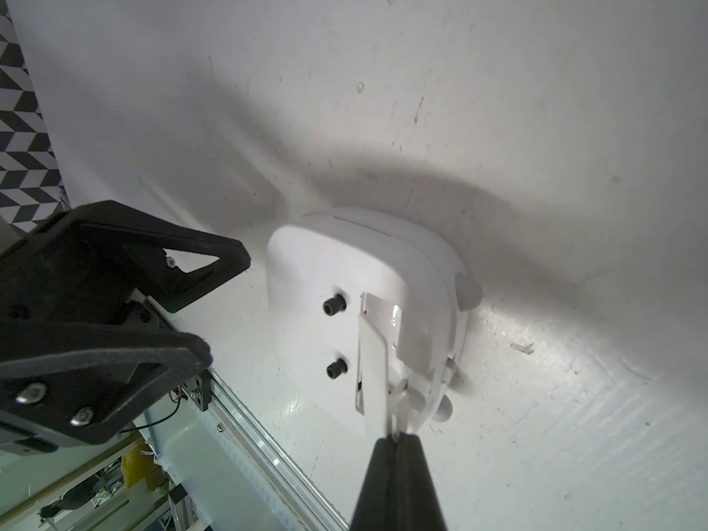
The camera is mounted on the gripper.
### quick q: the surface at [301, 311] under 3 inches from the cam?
no

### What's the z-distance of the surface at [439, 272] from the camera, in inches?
~4.1 inches

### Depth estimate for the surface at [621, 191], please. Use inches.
~3.4 inches

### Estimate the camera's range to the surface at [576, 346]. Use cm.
~10.5 centimeters

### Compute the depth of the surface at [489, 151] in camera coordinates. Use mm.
~104 millimeters

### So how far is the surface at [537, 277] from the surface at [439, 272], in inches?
~1.4 inches

